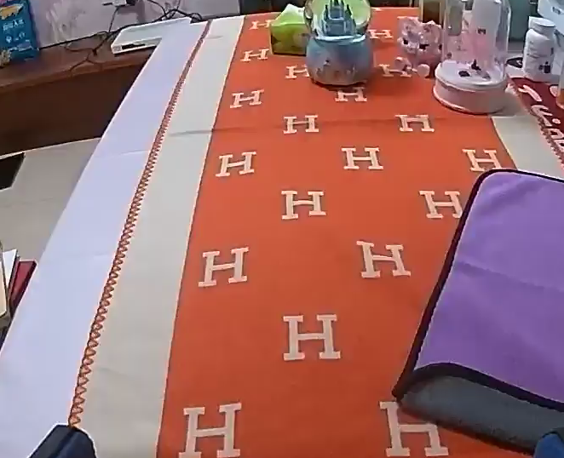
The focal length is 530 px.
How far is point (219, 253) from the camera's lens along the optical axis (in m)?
0.521

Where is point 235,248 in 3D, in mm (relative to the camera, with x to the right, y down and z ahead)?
(-47, 19, 526)

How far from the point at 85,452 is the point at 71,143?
2.457 m

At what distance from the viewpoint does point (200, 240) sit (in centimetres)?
53.9

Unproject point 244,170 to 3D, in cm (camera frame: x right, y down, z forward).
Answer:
(-4.6, -7.0, 62.7)

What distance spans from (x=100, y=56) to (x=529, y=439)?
2260 mm

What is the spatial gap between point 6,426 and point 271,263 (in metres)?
0.291

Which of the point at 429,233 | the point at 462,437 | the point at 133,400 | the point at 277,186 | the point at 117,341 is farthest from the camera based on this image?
the point at 277,186

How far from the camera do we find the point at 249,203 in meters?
0.578

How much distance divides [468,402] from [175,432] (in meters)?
0.223

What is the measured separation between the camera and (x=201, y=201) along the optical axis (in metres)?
0.590

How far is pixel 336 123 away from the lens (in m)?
0.696

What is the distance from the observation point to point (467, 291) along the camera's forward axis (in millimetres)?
445

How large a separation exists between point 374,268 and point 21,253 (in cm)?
166.0

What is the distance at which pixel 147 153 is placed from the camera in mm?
685

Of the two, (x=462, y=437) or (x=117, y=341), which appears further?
(x=117, y=341)

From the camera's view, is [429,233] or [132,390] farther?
[429,233]

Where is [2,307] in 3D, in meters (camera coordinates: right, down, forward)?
(-0.450, 0.116, 0.748)

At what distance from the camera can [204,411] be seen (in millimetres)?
386

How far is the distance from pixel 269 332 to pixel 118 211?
262 millimetres

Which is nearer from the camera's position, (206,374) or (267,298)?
(206,374)

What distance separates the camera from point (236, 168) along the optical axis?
632 millimetres

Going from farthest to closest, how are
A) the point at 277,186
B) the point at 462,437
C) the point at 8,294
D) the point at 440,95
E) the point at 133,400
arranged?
the point at 8,294
the point at 440,95
the point at 277,186
the point at 133,400
the point at 462,437
